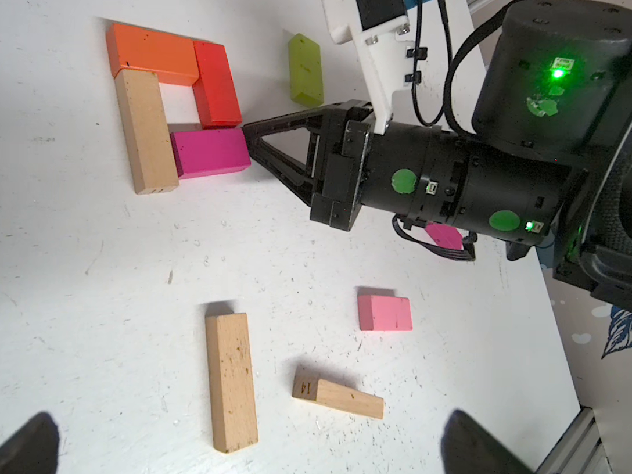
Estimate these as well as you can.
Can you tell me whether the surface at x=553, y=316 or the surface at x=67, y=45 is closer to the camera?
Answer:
the surface at x=67, y=45
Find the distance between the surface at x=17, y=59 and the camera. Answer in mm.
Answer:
192mm
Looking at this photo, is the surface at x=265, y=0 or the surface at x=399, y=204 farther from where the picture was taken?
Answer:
the surface at x=265, y=0
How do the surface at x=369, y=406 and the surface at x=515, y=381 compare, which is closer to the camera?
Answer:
the surface at x=369, y=406
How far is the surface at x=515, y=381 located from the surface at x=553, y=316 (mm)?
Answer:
206mm
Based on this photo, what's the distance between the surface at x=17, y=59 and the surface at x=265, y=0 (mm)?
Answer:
237mm
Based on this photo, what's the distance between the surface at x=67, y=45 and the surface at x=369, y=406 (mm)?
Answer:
320mm
